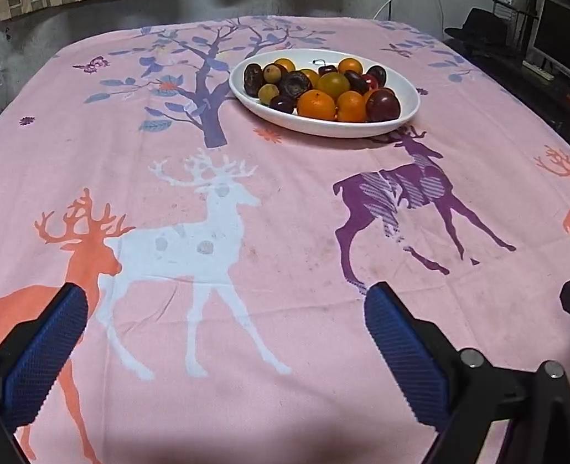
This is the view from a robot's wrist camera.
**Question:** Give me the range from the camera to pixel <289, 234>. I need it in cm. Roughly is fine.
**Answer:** Estimated at 28 cm.

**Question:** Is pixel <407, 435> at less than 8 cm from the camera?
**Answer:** no

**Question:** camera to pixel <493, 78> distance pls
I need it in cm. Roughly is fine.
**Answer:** The depth is 106 cm.

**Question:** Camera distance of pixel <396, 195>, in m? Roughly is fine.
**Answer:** I'd say 0.32 m.

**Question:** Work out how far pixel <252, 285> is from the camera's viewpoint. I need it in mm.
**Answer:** 243 mm, roughly.

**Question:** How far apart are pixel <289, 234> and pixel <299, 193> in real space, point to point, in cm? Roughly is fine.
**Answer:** Somewhere around 5 cm.

